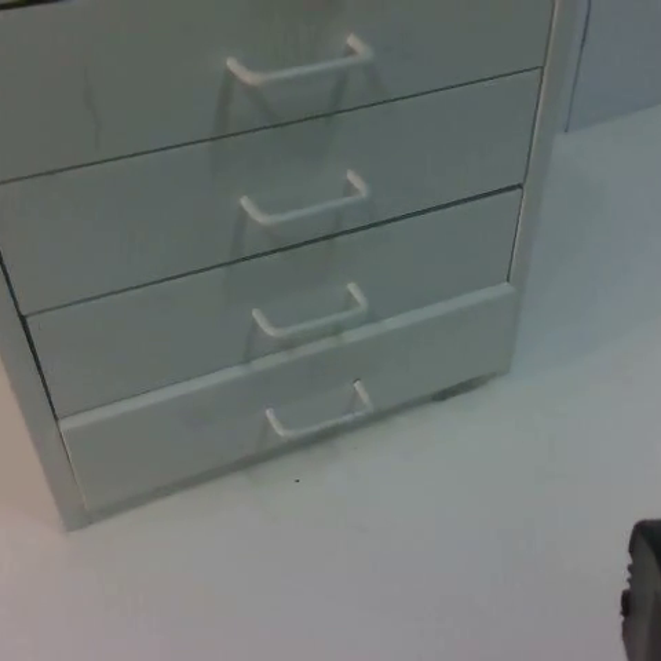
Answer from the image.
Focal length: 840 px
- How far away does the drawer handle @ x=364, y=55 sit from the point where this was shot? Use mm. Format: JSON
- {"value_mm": 428}
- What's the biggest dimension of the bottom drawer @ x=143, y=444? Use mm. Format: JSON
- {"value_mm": 318}
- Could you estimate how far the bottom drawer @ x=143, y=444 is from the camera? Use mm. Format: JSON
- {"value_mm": 522}
